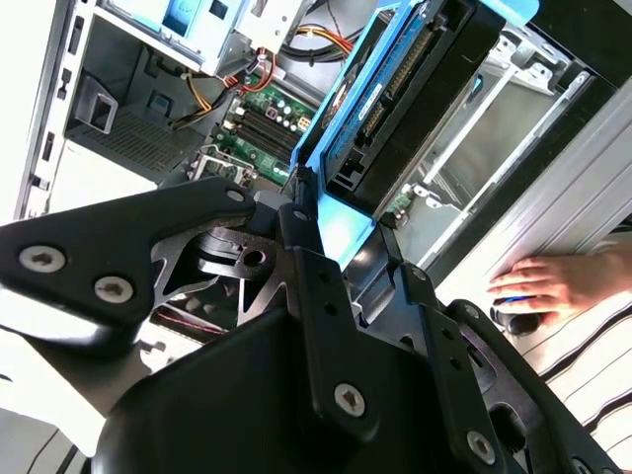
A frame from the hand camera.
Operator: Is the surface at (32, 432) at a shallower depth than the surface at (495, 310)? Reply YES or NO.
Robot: NO
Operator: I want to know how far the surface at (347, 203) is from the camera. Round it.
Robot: Looks like 6 inches.
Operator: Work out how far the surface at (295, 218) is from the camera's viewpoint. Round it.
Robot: Estimated at 4 inches.
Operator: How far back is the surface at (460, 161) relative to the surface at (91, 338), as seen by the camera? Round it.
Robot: 14 inches, approximately.
